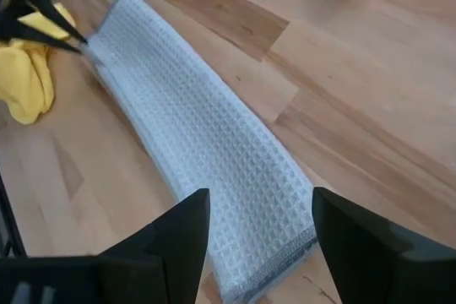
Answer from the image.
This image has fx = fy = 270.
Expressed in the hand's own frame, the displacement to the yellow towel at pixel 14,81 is 32.6 cm left, 1.6 cm up and 29.7 cm forward.
